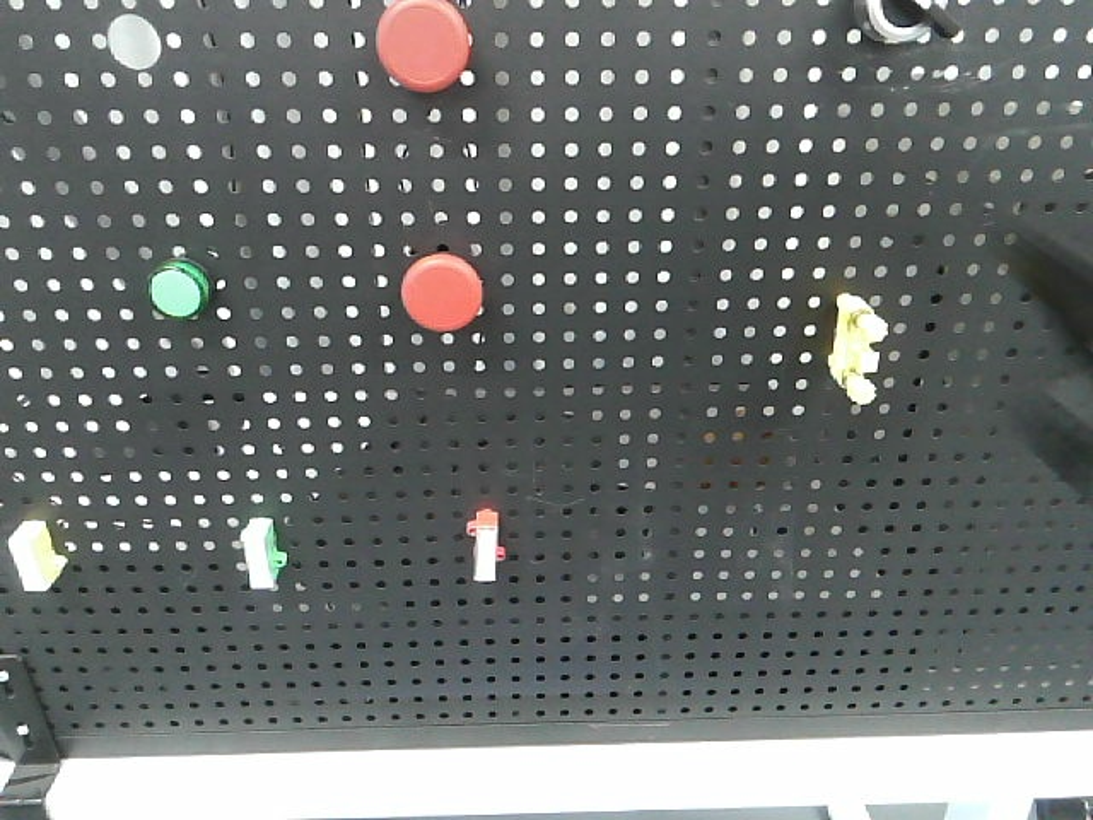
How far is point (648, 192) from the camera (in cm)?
40.4
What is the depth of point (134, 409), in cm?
44.8
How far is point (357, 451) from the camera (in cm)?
46.0
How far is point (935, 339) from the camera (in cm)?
44.9
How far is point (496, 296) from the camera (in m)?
0.43
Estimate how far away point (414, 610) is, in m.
0.51
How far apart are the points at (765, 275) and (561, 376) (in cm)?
11.7
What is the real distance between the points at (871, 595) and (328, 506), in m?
0.33
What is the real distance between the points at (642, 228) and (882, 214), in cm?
12.0
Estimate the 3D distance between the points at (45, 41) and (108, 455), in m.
0.21
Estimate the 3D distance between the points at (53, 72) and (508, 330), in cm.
23.3
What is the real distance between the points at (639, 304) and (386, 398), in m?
0.14
